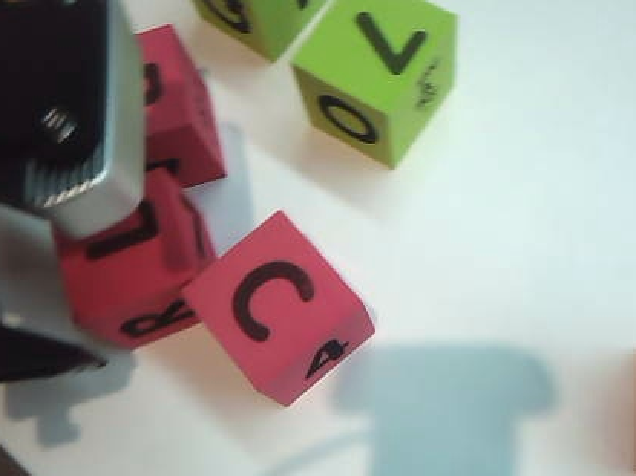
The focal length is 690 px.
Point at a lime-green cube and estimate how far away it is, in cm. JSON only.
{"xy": [376, 66], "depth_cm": 27.9}
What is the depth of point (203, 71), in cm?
35.2
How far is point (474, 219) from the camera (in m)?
0.308
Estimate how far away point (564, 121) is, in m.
0.315
